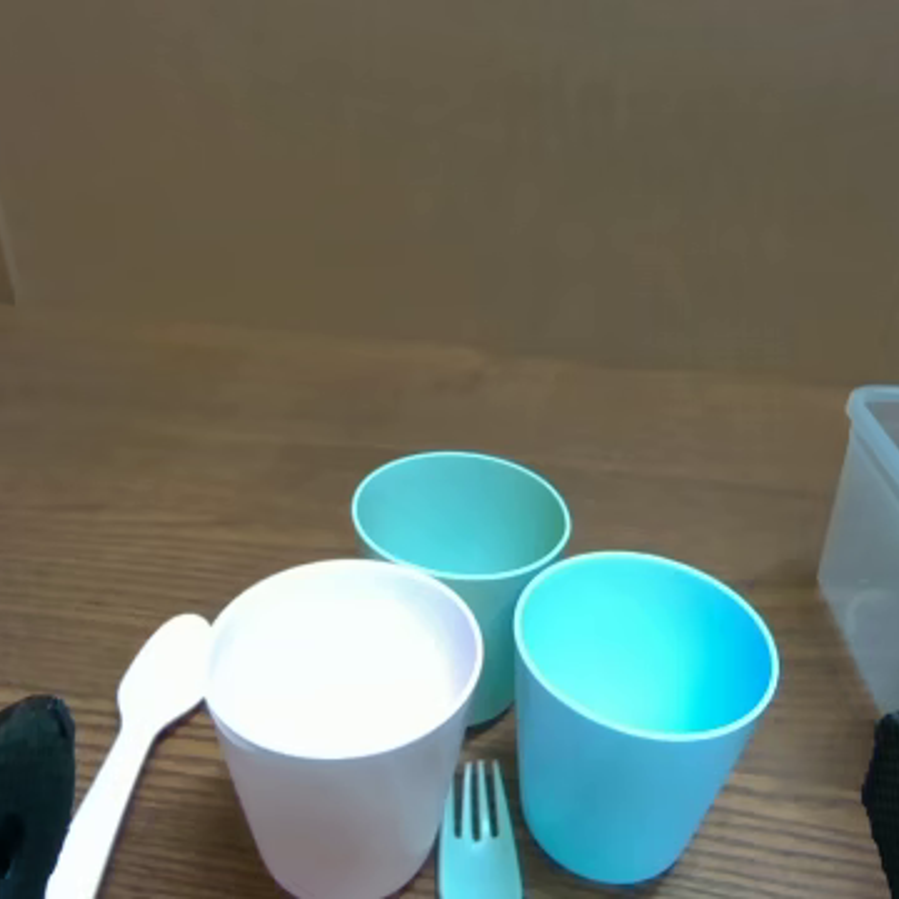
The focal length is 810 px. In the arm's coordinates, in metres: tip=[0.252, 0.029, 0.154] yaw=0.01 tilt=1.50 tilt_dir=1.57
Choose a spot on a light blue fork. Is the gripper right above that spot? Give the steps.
Light blue fork: pixel (478, 860)
Where the gripper would land: below the picture
Offset right in the picture ≈ 0.013 m
Offset up in the picture ≈ 0.091 m
Picture right, in the arm's axes = (cos(yaw), sin(yaw)) = (cos(0.01), sin(0.01)) = (1.000, 0.010)
Picture up, in the arm's axes = (-sin(yaw), cos(yaw)) = (-0.010, 1.000)
Move = offset right × picture right + offset up × picture up = 0.013 × (1.000, 0.010) + 0.091 × (-0.010, 1.000) = (0.012, 0.091) m
Target = tip + move = (0.252, 0.029) + (0.012, 0.091) = (0.264, 0.120) m
Length of the move = √(0.012² + 0.091²) = 0.092 m
Lined up (within 0.02 m)? 0.092 ≥ 0.02, so no
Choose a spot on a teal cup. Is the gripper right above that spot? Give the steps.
Teal cup: pixel (460, 515)
Where the gripper would land: below the picture
Offset right in the picture ≈ 0.002 m
Offset up in the picture ≈ 0.201 m
Picture right, in the arm's axes = (cos(yaw), sin(yaw)) = (cos(0.01), sin(0.01)) = (1.000, 0.010)
Picture up, in the arm's axes = (-sin(yaw), cos(yaw)) = (-0.010, 1.000)
Move = offset right × picture right + offset up × picture up = 0.002 × (1.000, 0.010) + 0.201 × (-0.010, 1.000) = (0.000, 0.201) m
Target = tip + move = (0.252, 0.029) + (0.000, 0.201) = (0.252, 0.230) m
Length of the move = √(0.000² + 0.201²) = 0.201 m
Lined up (within 0.02 m)? 0.201 ≥ 0.02, so no
